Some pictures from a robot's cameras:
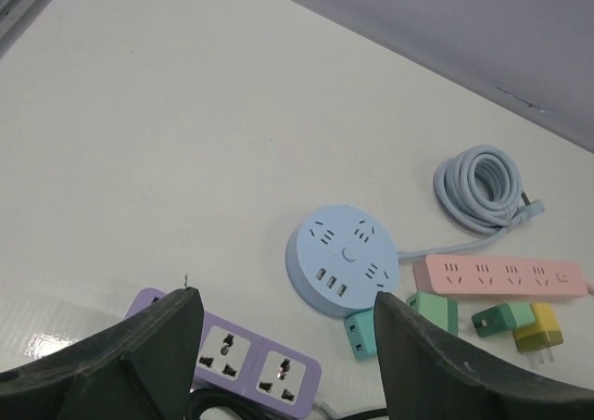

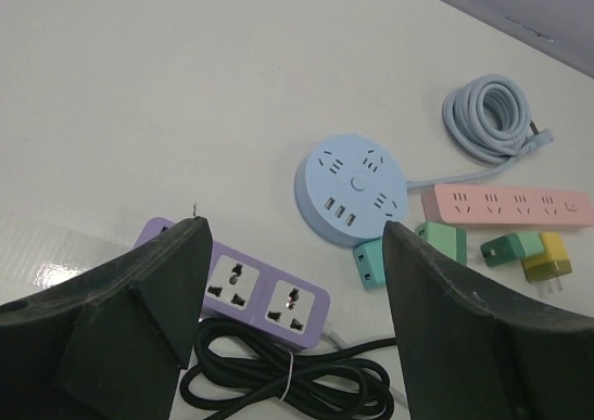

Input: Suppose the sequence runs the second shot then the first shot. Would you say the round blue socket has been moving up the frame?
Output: no
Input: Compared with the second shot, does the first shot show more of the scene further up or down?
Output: up
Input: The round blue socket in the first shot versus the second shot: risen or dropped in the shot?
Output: dropped
